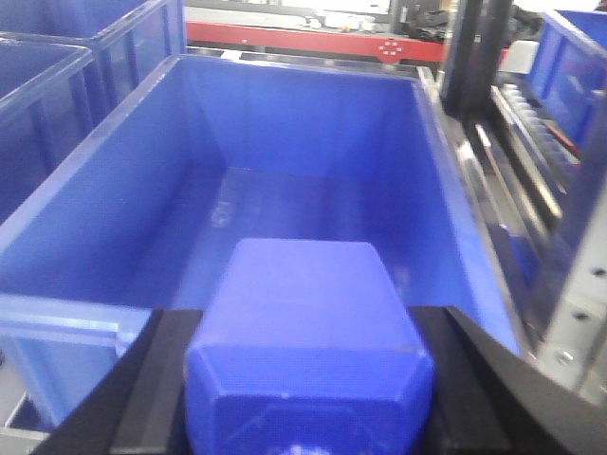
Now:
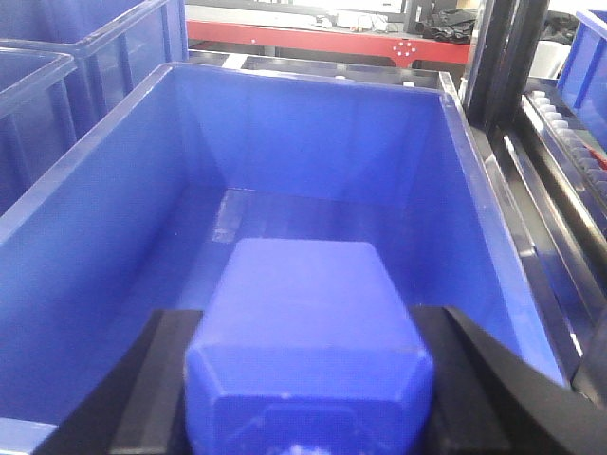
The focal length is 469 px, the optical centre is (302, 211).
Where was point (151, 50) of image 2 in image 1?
[152, 47]
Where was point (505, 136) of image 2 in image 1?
[478, 123]
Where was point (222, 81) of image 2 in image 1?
[223, 70]
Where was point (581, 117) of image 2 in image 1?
[548, 107]
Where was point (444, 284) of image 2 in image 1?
[415, 238]
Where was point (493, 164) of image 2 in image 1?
[466, 149]
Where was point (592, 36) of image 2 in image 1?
[555, 34]
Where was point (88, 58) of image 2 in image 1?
[102, 51]
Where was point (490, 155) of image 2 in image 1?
[464, 141]
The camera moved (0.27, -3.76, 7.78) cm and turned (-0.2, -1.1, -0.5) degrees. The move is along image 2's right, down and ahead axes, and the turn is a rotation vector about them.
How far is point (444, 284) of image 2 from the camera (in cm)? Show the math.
In image 1: (415, 238)
Lens distortion: small
Corrected for the turn = (415, 238) rotated by (0.2, 1.1, 0.5) degrees = (424, 238)
Shift in y = 238 - 284 = -46 px
Pixels from centre = 238 - 211 = 27 px
Depth = (focal length * move down - pixels from centre * move ahead) / shift = (469 * (-3.76) - 27 * 7.78) / (-46) = (-1763.44 - 210.06) / (-46) = -1973.5 / (-46) = 42.9 cm
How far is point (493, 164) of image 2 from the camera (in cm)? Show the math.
In image 1: (466, 149)
Lens distortion: small
Corrected for the turn = (466, 149) rotated by (0.2, 1.1, 0.5) degrees = (477, 148)
Shift in x = 477 - 493 = -16 px
Pixels from centre = 477 - 302 = 175 px
Depth = (focal length * move right - pixels from centre * move ahead) / shift = (469 * 0.27 - 175 * 7.78) / (-16) = (126.63 - 1361.5) / (-16) = -1234.87 / (-16) = 77.2 cm
